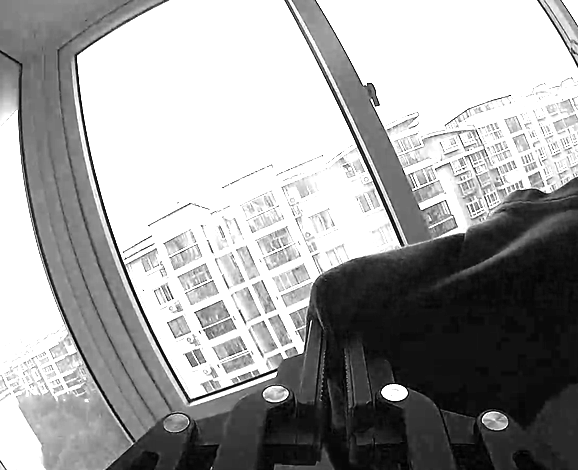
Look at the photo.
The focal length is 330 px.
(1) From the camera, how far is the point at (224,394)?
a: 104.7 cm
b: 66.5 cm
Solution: b
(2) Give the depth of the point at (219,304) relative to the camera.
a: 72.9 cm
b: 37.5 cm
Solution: a
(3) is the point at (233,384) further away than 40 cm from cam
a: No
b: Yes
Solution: b
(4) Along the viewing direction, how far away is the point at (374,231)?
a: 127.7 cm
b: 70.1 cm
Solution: b
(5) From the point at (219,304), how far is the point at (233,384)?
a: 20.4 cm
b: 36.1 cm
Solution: a
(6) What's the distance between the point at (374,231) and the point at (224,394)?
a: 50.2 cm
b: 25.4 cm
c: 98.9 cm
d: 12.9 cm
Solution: a
